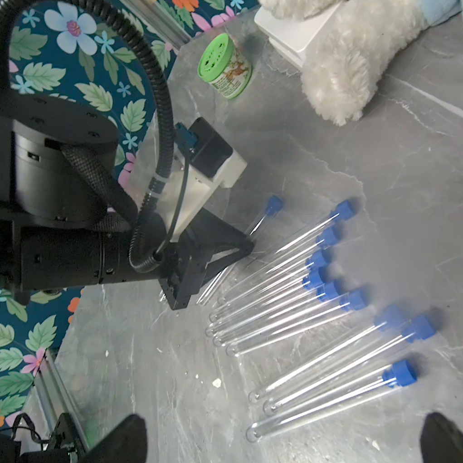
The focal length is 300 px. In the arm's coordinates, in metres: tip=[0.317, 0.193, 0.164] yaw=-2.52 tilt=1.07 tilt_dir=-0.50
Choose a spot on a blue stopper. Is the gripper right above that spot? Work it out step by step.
Blue stopper: at (420, 328)
Spot straight below the gripper: (418, 424)
Offset right in the picture ≈ 0.013 m
Offset up in the picture ≈ 0.056 m
Picture right, in the arm's axes = (cos(yaw), sin(yaw)) = (cos(-2.52), sin(-2.52)) = (-0.813, -0.582)
Picture up, in the arm's axes = (-sin(yaw), cos(yaw)) = (0.582, -0.813)
Move = offset right * picture right + offset up * picture up = 0.013 * (-0.813, -0.582) + 0.056 * (0.582, -0.813) = (0.022, -0.053) m
Target = tip + move = (0.317, 0.193) + (0.022, -0.053) = (0.339, 0.140) m
Distance to move = sqrt(0.022^2 + (-0.053)^2) = 0.057 m
Lined up (within 0.02 m)? 0.057 >= 0.02, so no
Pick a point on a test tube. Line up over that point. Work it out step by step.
Test tube: at (395, 378)
Spot straight below the gripper: (418, 424)
Offset right in the picture ≈ -0.006 m
Offset up in the picture ≈ 0.025 m
Picture right, in the arm's axes = (cos(yaw), sin(yaw)) = (cos(-2.52), sin(-2.52)) = (-0.813, -0.582)
Picture up, in the arm's axes = (-sin(yaw), cos(yaw)) = (0.582, -0.813)
Move = offset right * picture right + offset up * picture up = -0.006 * (-0.813, -0.582) + 0.025 * (0.582, -0.813) = (0.019, -0.017) m
Target = tip + move = (0.317, 0.193) + (0.019, -0.017) = (0.336, 0.176) m
Distance to move = sqrt(0.019^2 + (-0.017)^2) = 0.025 m
Already lined up (within 0.02 m)? 0.025 >= 0.02, so no
